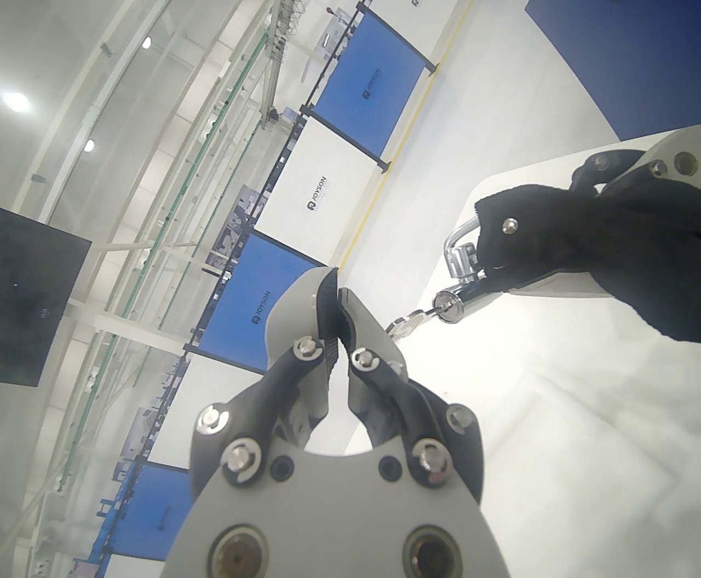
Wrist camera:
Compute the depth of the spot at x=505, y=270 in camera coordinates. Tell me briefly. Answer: Depth: 0.13 m.
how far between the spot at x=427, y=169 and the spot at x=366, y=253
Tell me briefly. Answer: About 0.94 m.
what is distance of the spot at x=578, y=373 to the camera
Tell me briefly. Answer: The spot at x=578, y=373 sits about 0.31 m away.
